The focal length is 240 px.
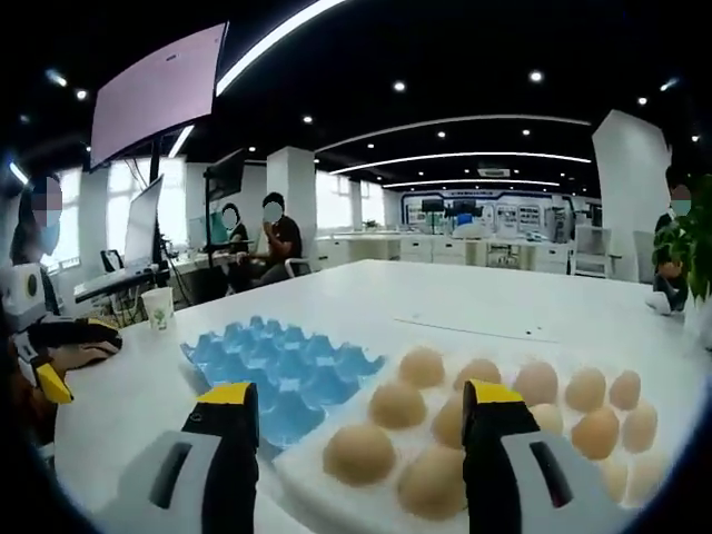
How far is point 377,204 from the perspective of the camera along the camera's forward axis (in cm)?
602.2

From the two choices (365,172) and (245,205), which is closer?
(245,205)

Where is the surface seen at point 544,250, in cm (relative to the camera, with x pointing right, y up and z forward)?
(190.4, 25.5, 186.1)

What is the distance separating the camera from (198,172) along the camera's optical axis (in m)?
3.51

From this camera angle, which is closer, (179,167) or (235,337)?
(235,337)

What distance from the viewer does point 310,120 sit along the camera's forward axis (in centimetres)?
290.9

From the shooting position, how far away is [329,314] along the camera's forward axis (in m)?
0.45

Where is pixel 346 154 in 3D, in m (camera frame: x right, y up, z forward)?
(-0.303, 2.805, 4.904)

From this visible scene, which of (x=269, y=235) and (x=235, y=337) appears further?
(x=269, y=235)

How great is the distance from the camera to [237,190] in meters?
1.42

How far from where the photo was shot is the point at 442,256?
8.171ft

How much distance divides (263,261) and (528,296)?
209.2 cm

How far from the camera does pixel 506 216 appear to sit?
5.06 metres

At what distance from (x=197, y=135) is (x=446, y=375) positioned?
4.53m

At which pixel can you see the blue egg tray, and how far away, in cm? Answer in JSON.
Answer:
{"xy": [278, 362], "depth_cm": 21.1}

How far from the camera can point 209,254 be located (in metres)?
1.46

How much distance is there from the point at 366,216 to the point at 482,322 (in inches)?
230.80

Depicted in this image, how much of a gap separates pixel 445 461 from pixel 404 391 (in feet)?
0.22
